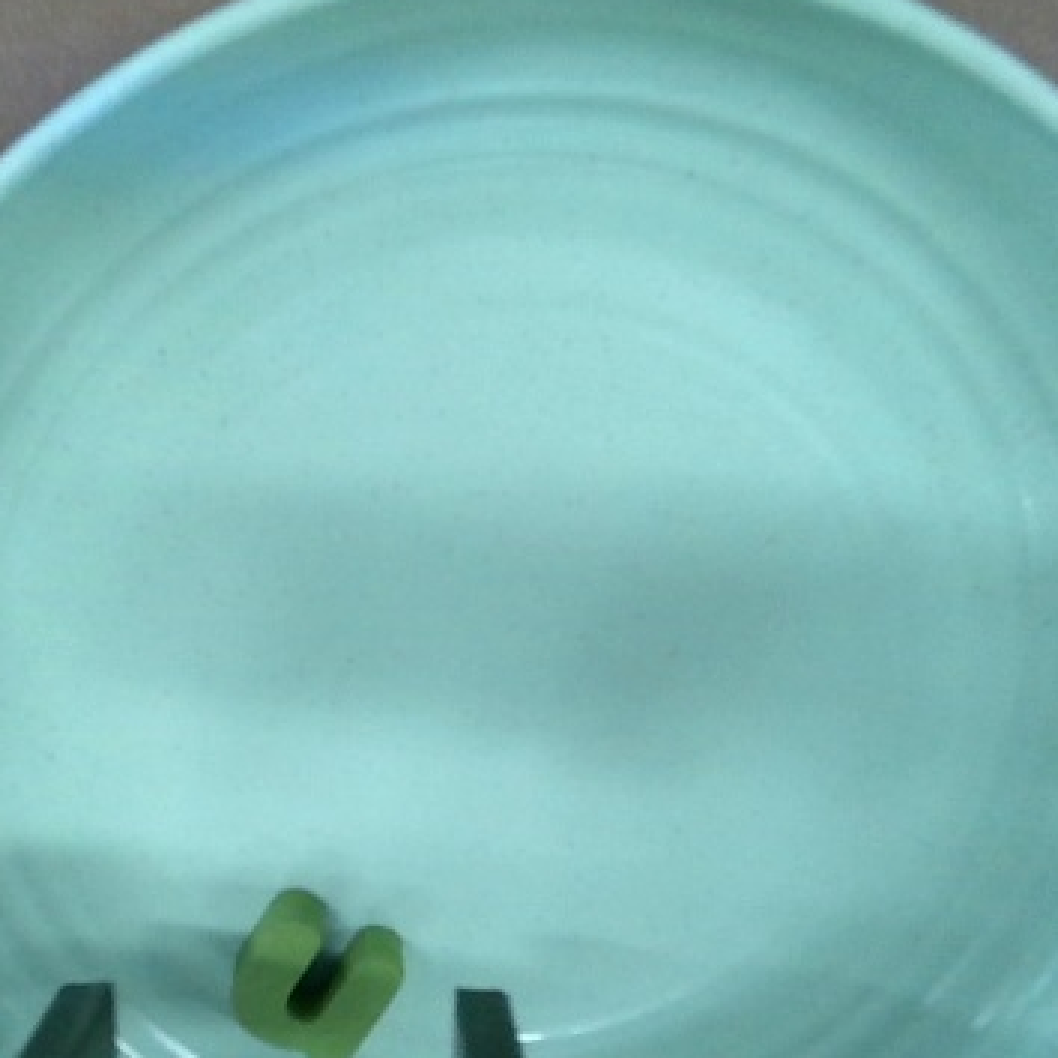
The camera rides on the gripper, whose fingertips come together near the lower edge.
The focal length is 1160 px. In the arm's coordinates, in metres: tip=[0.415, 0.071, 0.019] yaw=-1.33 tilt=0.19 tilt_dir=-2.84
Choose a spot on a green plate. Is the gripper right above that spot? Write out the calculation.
Green plate: pixel (575, 452)
Where the gripper would land: (293, 999)
Offset right in the picture ≈ 0.040 m
Offset up in the picture ≈ 0.083 m
Picture right, in the arm's axes = (cos(yaw), sin(yaw)) = (cos(-1.33), sin(-1.33)) = (0.238, -0.971)
Picture up, in the arm's axes = (-sin(yaw), cos(yaw)) = (0.971, 0.238)
Move = offset right × picture right + offset up × picture up = 0.040 × (0.238, -0.971) + 0.083 × (0.971, 0.238) = (0.090, -0.019) m
Goal = tip + move = (0.415, 0.071) + (0.090, -0.019) = (0.505, 0.052) m
Length of the move = √(0.090² + (-0.019)²) = 0.092 m
Lined up (within 0.02 m)? 0.092 ≥ 0.02, so no
